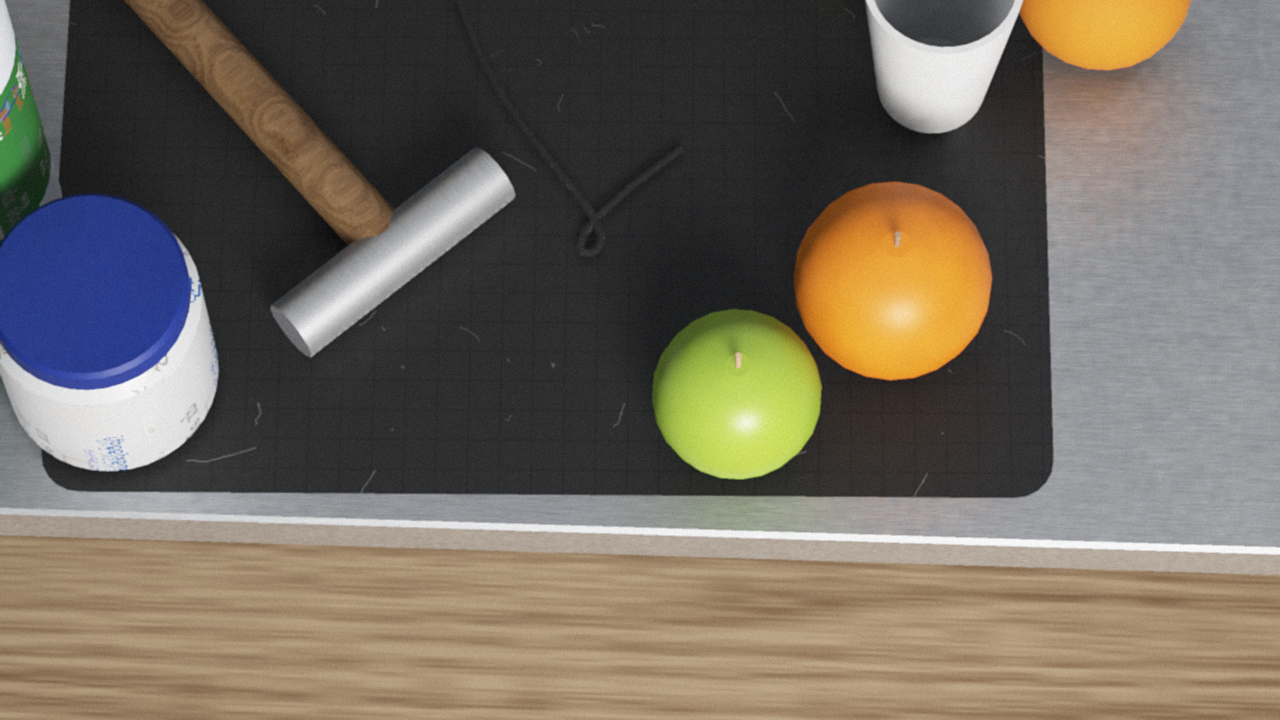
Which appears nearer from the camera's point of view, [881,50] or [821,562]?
[881,50]

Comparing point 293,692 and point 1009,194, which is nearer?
point 1009,194

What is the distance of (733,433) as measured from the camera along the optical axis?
1.813m

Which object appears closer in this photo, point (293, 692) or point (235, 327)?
point (235, 327)

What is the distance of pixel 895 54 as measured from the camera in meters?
1.849

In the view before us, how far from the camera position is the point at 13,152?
71.25 inches

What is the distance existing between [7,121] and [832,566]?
852 mm

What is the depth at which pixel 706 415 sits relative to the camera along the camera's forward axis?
1.813 m

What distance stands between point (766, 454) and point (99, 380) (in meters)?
0.268

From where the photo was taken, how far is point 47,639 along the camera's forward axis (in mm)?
2517

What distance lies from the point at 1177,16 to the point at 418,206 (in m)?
0.326

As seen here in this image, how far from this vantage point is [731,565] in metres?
2.532

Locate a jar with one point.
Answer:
(103, 333)

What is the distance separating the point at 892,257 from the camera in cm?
181.9

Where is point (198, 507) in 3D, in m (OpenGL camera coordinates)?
(-0.181, -0.060, -1.860)

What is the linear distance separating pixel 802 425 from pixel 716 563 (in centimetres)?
71.3

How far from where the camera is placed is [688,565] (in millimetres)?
2532

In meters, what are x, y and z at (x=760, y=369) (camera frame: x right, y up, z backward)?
(0.048, -0.004, -1.814)
